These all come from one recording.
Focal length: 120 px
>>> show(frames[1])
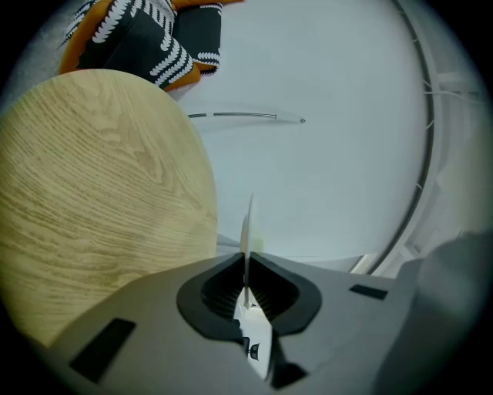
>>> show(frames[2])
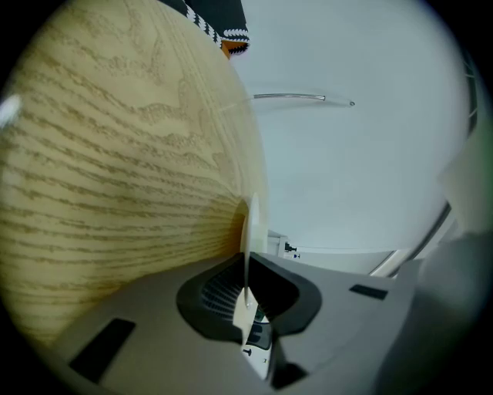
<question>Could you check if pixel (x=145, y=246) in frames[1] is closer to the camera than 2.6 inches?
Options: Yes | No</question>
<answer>No</answer>
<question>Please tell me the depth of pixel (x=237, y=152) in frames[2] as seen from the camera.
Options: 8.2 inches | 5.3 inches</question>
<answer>5.3 inches</answer>
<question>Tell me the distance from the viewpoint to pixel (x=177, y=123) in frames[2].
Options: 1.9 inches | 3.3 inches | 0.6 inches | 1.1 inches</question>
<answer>1.9 inches</answer>
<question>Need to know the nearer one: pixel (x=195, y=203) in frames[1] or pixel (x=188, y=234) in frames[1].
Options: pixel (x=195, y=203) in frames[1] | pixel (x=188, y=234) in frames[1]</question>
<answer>pixel (x=188, y=234) in frames[1]</answer>
